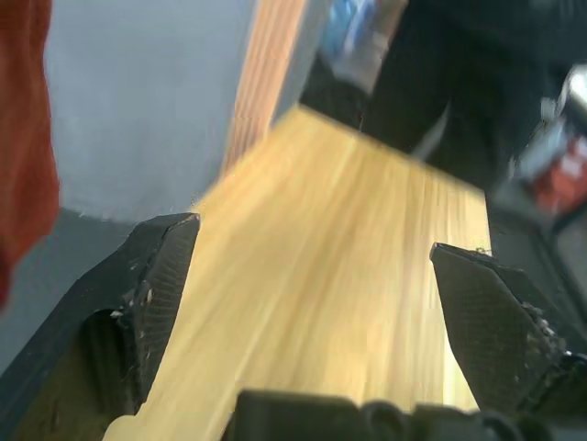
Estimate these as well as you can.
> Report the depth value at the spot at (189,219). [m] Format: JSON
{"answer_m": 0.098}
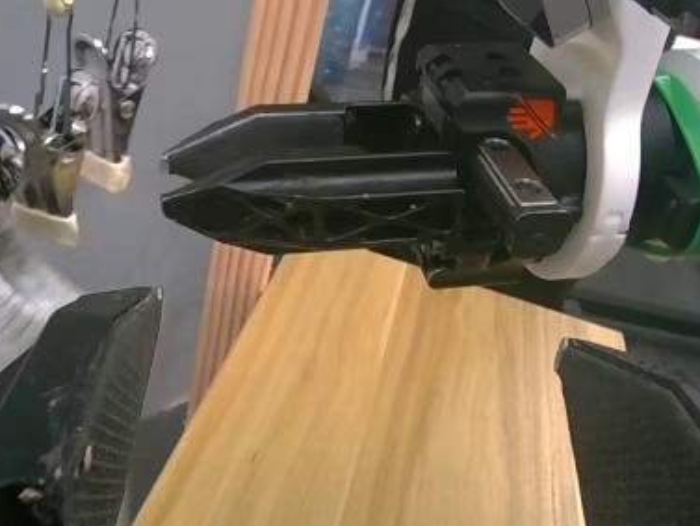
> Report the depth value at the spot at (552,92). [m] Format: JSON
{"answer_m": 0.172}
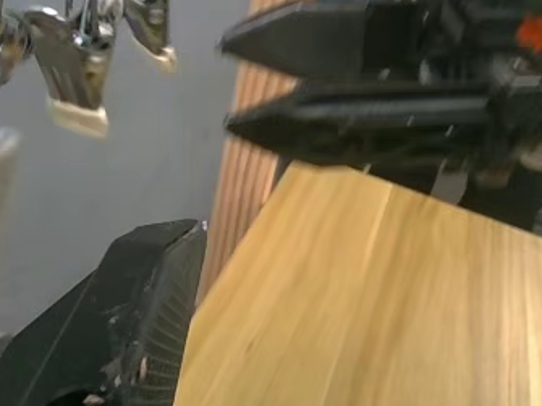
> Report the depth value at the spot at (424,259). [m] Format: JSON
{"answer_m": 0.433}
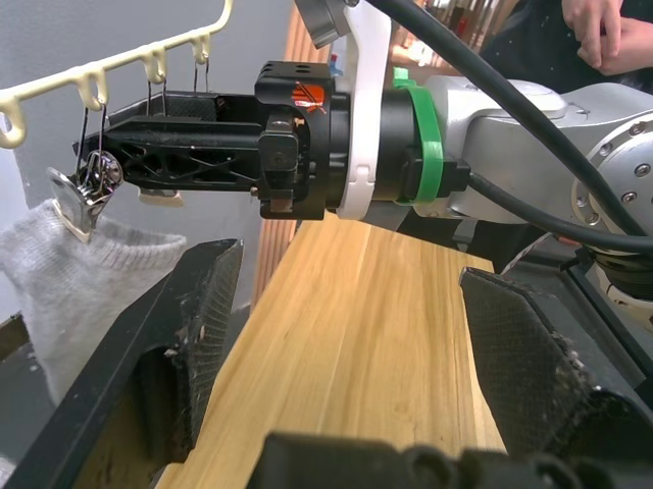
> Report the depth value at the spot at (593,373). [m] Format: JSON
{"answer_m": 0.062}
